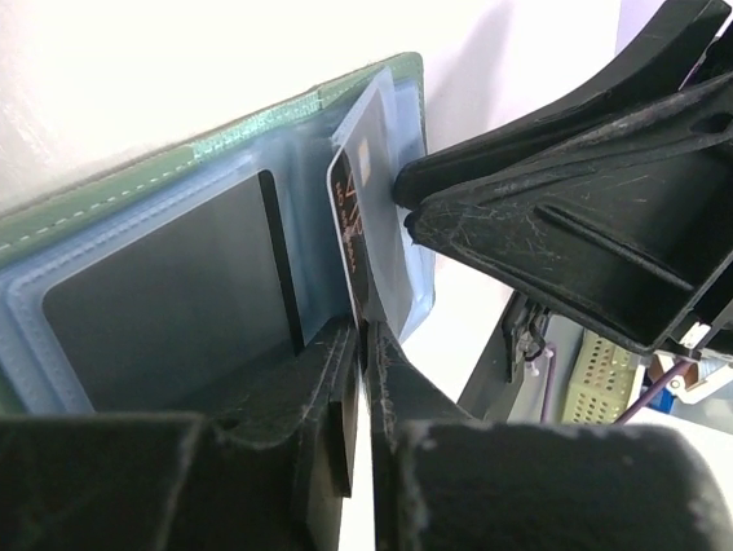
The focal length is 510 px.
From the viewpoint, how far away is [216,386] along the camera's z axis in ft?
0.395

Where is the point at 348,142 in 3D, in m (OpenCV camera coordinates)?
(-0.005, -0.034, 0.131)

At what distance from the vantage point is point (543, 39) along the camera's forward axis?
0.963ft

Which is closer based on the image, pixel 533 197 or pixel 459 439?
pixel 459 439

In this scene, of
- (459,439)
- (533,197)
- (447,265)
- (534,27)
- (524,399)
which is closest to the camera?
(459,439)

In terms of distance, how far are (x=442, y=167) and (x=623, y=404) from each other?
659mm

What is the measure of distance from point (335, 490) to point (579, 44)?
0.393 m

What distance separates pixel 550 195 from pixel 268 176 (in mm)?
77

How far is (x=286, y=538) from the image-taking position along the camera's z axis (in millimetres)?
62

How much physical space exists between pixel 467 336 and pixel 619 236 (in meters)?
0.158

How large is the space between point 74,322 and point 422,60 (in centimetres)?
13.8

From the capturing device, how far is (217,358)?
11.9 cm

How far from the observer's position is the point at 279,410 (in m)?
0.079

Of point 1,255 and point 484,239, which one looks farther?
point 484,239

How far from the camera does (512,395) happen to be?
1.433 ft

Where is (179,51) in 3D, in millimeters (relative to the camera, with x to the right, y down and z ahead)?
(-35, -42, 95)

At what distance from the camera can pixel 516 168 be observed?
139 mm

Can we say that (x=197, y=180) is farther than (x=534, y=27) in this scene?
No

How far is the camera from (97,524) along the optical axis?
0.030 meters

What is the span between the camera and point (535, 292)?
0.492 feet

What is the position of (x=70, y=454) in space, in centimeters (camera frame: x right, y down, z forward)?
(-1.9, 1.2, 3.3)

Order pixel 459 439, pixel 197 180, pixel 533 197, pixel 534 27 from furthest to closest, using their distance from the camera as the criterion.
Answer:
pixel 534 27, pixel 533 197, pixel 197 180, pixel 459 439

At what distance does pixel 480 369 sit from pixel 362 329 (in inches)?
8.48
